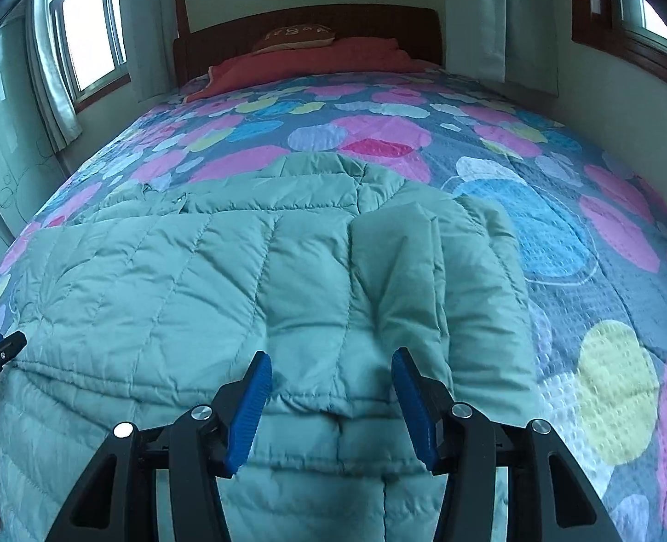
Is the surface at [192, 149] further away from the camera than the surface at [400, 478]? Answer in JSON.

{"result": true}

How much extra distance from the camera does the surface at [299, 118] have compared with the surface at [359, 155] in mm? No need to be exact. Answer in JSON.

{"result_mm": 123}

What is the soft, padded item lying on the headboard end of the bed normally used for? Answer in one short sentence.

It is normally used to rest your head on while lying in bed.

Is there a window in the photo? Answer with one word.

Yes

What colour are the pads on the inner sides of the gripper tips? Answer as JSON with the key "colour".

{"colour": "blue"}

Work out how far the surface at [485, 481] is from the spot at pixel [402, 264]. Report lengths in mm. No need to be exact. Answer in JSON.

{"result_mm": 110}

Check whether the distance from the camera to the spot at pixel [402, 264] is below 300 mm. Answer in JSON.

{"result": true}

